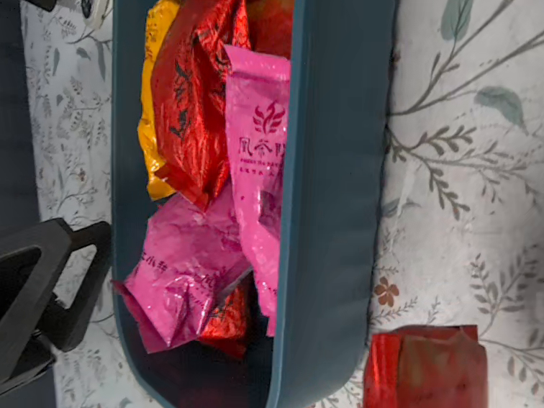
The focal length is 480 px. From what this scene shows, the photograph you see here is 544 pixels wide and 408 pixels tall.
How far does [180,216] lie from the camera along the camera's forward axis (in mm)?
256

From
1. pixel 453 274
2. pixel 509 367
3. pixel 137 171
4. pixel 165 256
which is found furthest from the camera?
pixel 137 171

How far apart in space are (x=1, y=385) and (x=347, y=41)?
22.7 centimetres

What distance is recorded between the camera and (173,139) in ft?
0.833

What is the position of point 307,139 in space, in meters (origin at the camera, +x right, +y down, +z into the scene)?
(0.015, -0.022, 0.185)

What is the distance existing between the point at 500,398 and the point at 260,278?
0.395 feet

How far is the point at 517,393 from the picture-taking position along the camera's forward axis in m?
0.171

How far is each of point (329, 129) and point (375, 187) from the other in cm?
4.2

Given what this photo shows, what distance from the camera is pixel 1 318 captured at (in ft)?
0.892

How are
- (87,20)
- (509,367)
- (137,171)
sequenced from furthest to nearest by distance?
1. (87,20)
2. (137,171)
3. (509,367)

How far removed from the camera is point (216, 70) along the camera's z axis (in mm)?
242

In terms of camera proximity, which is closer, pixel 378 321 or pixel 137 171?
pixel 378 321

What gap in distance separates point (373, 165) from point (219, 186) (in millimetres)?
75

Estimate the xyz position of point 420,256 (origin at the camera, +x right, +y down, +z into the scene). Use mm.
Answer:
(69, 22, 213)

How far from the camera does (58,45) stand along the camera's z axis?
0.614 metres

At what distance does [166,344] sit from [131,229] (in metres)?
0.090

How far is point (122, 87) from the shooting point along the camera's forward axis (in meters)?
0.310

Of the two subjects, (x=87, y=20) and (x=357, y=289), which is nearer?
(x=357, y=289)

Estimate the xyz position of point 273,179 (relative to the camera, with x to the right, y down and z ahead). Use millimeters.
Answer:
(3, -9, 213)

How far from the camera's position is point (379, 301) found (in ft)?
0.765

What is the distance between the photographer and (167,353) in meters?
0.318

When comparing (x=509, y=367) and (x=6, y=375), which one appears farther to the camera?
(x=6, y=375)

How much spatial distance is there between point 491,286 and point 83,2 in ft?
1.493
